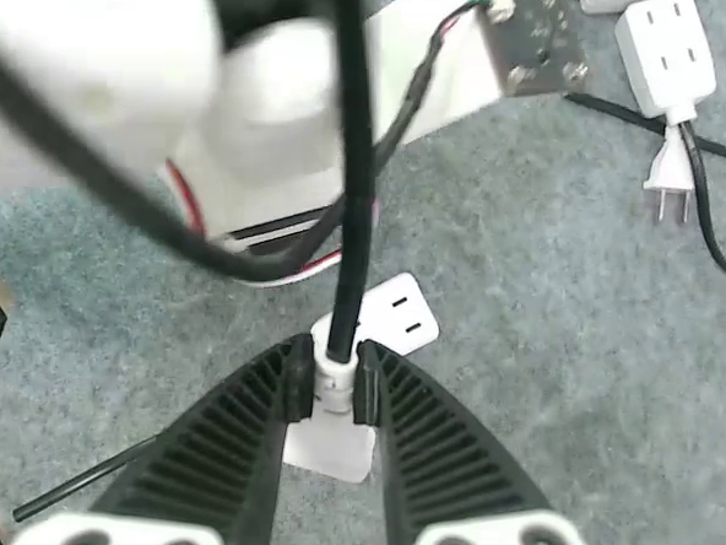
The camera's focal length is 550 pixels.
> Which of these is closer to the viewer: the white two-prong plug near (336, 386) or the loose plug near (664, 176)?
The white two-prong plug
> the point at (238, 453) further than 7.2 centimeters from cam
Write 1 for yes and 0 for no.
1
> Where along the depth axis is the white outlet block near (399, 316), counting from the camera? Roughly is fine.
Approximately 23 centimeters
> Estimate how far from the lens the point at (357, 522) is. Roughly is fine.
Approximately 25 centimeters
